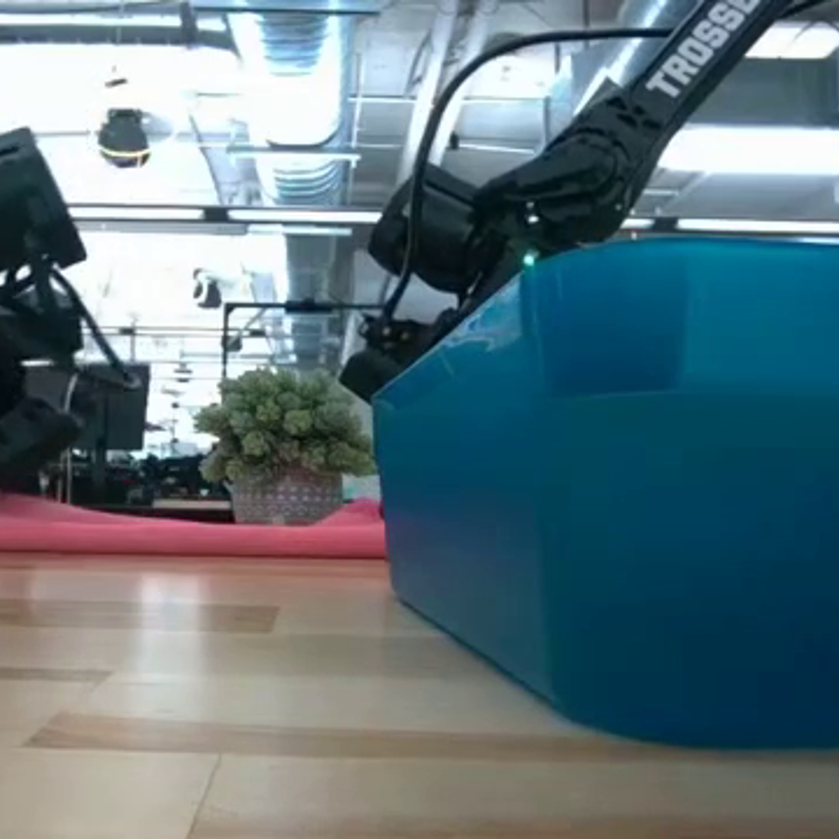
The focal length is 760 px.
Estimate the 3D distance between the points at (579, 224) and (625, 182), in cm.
3.7
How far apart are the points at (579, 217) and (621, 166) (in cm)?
3.6
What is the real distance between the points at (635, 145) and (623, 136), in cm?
0.9
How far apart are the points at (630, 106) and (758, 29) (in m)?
0.09
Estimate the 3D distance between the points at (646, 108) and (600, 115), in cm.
3.0
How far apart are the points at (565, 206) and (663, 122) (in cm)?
7.4
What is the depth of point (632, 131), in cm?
45.4
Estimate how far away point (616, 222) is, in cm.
49.6
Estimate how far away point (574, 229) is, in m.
0.49
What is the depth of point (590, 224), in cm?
47.9
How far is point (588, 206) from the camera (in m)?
0.46
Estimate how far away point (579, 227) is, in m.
0.48
